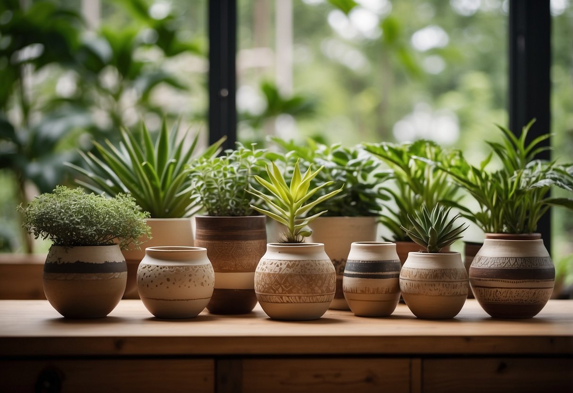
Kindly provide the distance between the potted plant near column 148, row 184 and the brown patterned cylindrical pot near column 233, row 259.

Best guess: 22.5 cm.

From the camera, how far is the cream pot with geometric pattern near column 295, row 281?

About 116.2 cm from the camera.

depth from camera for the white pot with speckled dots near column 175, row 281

116.4 cm or so.

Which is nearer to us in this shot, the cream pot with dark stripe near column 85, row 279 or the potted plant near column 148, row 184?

Pretty sure it's the cream pot with dark stripe.

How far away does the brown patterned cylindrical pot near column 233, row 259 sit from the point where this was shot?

124.7 cm or so.

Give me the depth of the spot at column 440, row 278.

About 117.5 cm from the camera.

